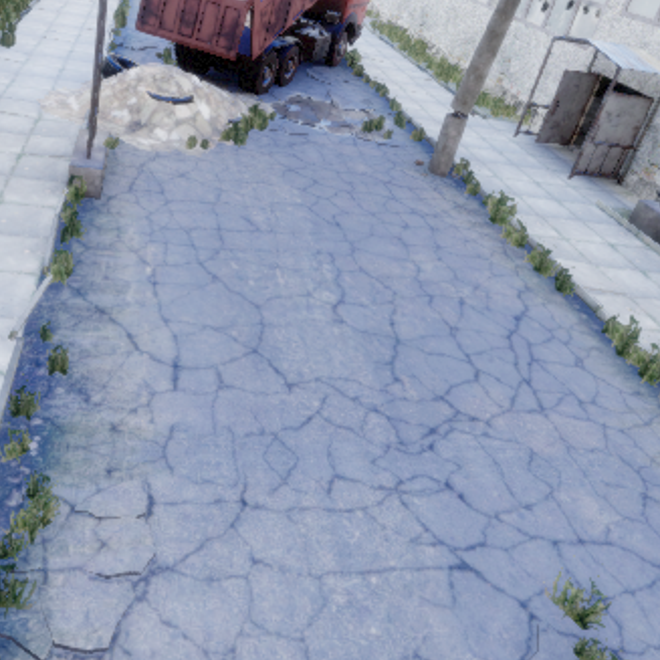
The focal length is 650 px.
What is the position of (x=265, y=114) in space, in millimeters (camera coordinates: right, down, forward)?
(-1624, -5436, 15492)

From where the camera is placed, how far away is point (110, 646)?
5.25 meters

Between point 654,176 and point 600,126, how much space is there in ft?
5.80

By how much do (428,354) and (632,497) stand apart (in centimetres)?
272

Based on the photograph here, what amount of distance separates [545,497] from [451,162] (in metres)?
9.35

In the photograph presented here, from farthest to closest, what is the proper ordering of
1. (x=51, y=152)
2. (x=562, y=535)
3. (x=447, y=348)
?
1. (x=51, y=152)
2. (x=447, y=348)
3. (x=562, y=535)

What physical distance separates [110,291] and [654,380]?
25.9 ft

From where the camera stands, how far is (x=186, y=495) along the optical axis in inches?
256

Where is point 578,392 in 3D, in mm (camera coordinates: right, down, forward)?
(3245, 718, 9704)

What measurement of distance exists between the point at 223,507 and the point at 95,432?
1523 mm

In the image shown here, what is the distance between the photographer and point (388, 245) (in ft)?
39.0

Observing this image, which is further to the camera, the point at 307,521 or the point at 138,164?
the point at 138,164

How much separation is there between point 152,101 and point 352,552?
1075 centimetres

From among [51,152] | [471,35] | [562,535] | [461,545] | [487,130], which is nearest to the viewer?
[461,545]

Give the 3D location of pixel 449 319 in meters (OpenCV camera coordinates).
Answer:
(1.72, -0.25, 10.35)

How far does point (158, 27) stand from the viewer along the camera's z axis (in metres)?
14.9

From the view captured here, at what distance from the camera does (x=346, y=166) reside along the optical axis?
574 inches

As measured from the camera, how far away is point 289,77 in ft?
61.4

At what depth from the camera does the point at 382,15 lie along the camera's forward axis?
3352 centimetres

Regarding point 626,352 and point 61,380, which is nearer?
point 61,380

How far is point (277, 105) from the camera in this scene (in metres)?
16.9

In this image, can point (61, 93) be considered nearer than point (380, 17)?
Yes

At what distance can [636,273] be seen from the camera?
44.3ft
